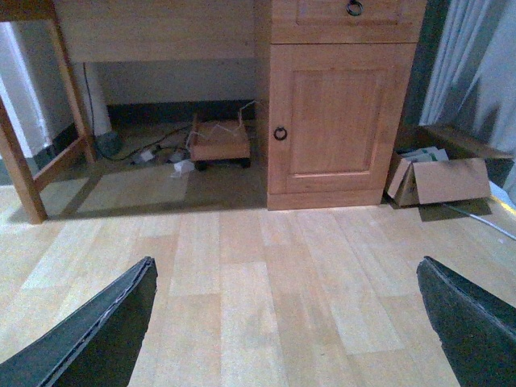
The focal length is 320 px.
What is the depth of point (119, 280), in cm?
8.6
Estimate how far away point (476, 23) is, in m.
1.106
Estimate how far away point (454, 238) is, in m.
0.959
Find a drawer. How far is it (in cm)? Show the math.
Location: (300, 20)
Edges: (272, 21), (422, 21)
Size in pixels = 422 − 272 = 150 px
True size ≈ 40.5 cm
Distance = focal length × true size ÷ size in pixels = 320 × 40.5 ÷ 150 = 86.4 cm
